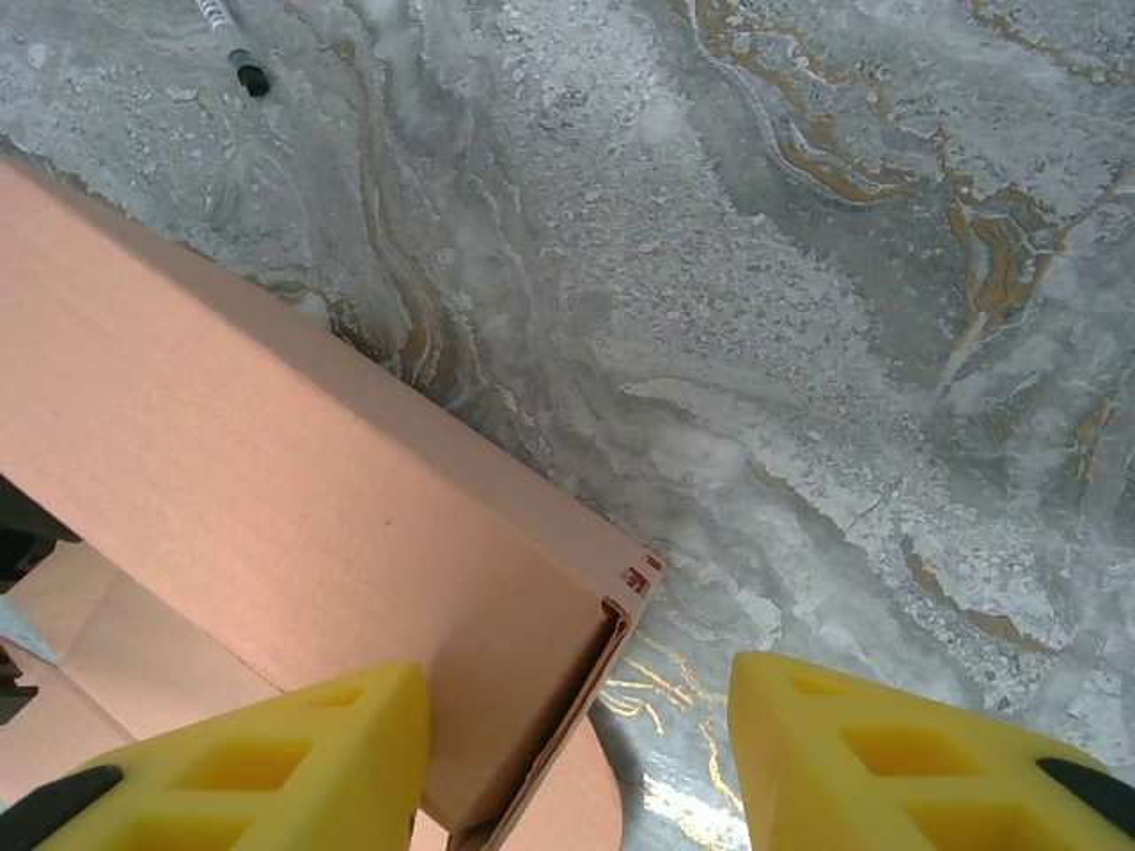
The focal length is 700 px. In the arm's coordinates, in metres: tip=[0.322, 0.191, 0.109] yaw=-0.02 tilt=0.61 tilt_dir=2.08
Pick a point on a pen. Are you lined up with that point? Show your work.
Pen: pixel (233, 43)
Where the gripper would land, going straight down: (577, 688)
Offset right in the picture: about -0.154 m
Offset up in the picture: about 0.183 m
Picture right, in the arm's axes = (cos(yaw), sin(yaw)) = (cos(-0.02), sin(-0.02)) = (1.000, -0.020)
Picture up, in the arm's axes = (-sin(yaw), cos(yaw)) = (0.020, 1.000)
Move = offset right * picture right + offset up * picture up = -0.154 * (1.000, -0.020) + 0.183 * (0.020, 1.000) = (-0.150, 0.186) m
Target = tip + move = (0.322, 0.191) + (-0.150, 0.186) = (0.172, 0.377) m
Length of the move = sqrt((-0.150)^2 + 0.186^2) = 0.239 m
Lined up (within 0.02 m)? 0.239 >= 0.02, so no
